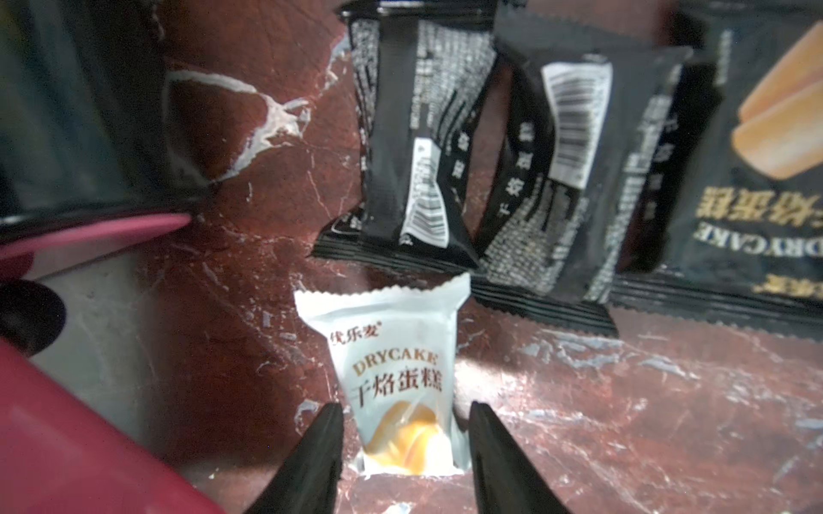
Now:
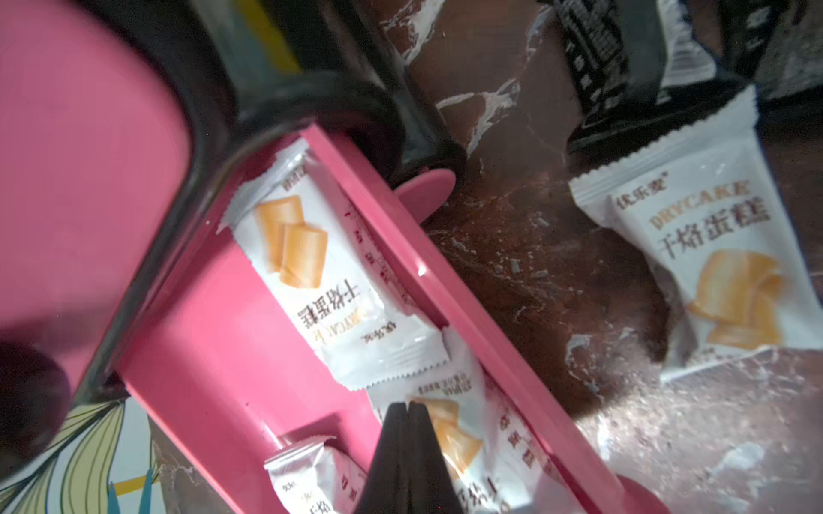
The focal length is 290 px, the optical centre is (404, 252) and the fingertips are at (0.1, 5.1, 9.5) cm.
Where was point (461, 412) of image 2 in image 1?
out of view
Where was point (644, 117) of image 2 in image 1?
[384, 251]
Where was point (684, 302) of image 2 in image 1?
[361, 441]
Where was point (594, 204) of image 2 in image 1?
[315, 325]
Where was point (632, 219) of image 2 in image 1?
[340, 358]
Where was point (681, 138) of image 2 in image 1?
[401, 295]
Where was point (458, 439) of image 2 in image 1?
out of view
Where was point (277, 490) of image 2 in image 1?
out of view
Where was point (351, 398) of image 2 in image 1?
out of view
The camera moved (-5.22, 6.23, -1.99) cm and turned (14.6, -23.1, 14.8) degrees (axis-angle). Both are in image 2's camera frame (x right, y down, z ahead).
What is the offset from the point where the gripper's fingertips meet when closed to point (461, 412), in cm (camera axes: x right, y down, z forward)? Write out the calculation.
Same point in image 1: out of view, so can't triangulate
Estimated depth ~ 9.5 cm
Right of the camera ~ 1.9 cm
Down from the camera ~ 4.9 cm
Offset = (right, down, depth) - fingertips = (1.9, 4.9, 9.5) - (0.1, 5.1, 9.5) = (1.8, -0.2, 0.0) cm
Between the fingers? yes
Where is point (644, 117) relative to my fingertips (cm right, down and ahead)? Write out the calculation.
Same point in image 1: (384, 251)
Lens distortion: small
Corrected for the turn = (384, 251) rotated by (-14.6, 23.1, -14.8) degrees = (516, 318)
Shift in y = 318 - 117 = 201 px
Pixels from centre = 318 - 252 = 66 px
Depth = (focal length * move down - pixels from centre * move ahead) / shift = (290 * 6.23 - 66 * (-1.99)) / 201 = (1806.7 - (-131.34)) / 201 = 1938.04 / 201 = 9.6 cm
Right of the camera ~ 8.0 cm
Down from the camera ~ -4.2 cm
Offset = (right, down, depth) - fingertips = (8.0, -4.2, 9.6) - (0.1, 5.1, 9.5) = (7.9, -9.3, 0.1) cm
Between the fingers? no
